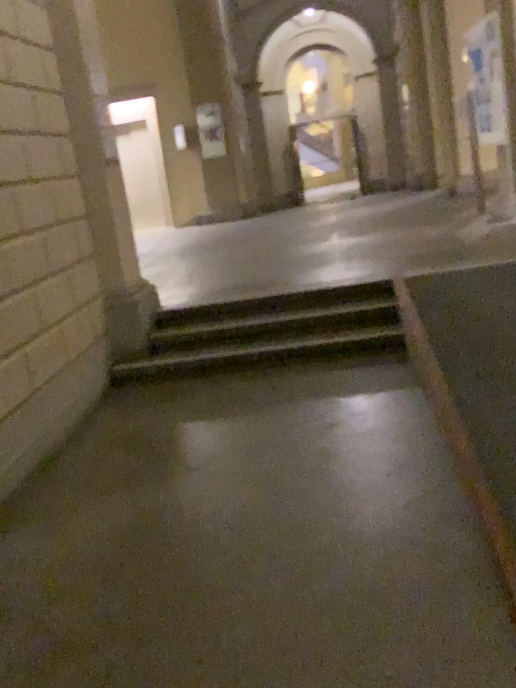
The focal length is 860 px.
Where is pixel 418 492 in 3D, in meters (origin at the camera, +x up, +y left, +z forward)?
(-0.59, -0.64, 3.48)

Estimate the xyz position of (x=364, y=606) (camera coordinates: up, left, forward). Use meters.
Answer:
(-0.81, -0.33, 2.67)

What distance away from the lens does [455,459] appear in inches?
137

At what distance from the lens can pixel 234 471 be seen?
400cm

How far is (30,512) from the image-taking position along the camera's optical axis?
3.82 m

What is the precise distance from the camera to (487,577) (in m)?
2.74

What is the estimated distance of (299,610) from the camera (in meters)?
2.70

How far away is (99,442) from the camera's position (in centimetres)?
470

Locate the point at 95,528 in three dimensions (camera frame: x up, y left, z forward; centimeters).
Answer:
(-77, 68, 355)

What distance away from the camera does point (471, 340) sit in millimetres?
4803

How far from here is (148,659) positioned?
2.53m

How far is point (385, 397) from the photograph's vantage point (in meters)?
4.80
